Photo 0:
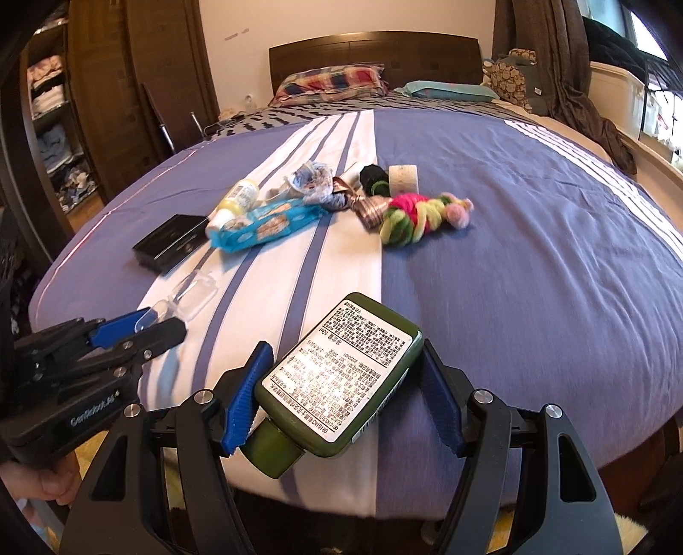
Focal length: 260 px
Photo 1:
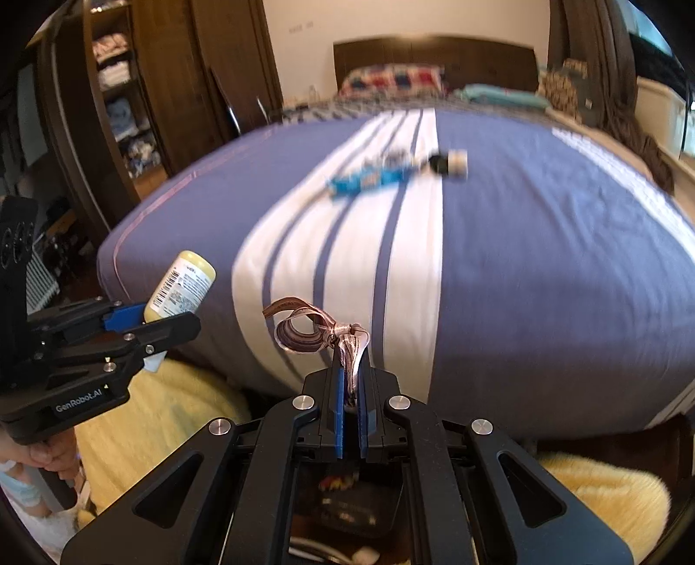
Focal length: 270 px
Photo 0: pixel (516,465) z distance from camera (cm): 7.6
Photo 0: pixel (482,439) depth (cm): 5.5
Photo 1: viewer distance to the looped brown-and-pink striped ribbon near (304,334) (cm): 14.3
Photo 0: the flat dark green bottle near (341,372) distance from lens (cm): 8.8
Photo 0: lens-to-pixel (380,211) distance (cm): 18.8
